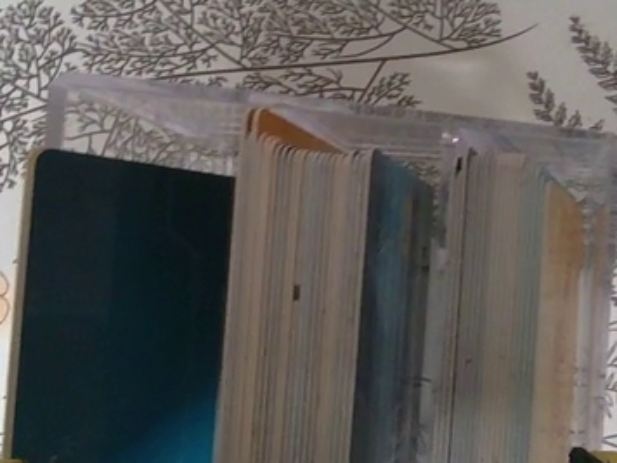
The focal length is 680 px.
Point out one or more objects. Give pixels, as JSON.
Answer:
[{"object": "clear case", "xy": [517, 146]}]

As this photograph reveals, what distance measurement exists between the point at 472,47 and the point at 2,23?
0.393ft

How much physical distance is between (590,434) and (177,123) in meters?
0.129

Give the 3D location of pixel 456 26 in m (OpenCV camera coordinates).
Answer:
(0.038, -0.052, 0.172)

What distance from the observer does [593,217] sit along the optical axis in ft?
0.561

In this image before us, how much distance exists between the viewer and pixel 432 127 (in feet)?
0.561

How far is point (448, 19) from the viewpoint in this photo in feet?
0.565

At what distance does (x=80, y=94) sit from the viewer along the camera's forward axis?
17.0 cm

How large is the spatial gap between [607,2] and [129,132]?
0.414ft

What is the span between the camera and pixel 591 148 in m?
0.171

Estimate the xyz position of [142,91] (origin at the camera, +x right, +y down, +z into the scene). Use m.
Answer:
(-0.042, -0.035, 0.170)

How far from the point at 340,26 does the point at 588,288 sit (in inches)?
3.56

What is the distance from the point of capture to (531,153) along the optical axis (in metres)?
0.171

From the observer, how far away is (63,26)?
17.1 cm

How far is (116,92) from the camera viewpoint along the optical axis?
0.558 feet
